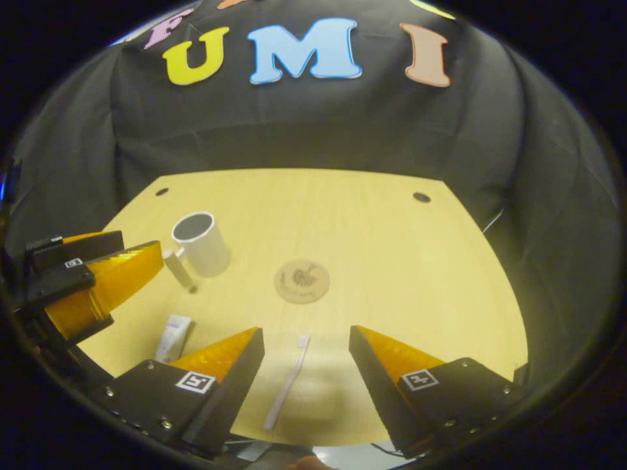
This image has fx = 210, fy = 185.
camera to the coaster seen at x=302, y=281 distance pls
It's 33.2 centimeters away.
What is the distance between the camera and the desktop seen at x=386, y=261?
About 36.9 centimeters from the camera.
What is the distance between the camera and the point at x=486, y=216?
Estimated at 60.6 centimeters.
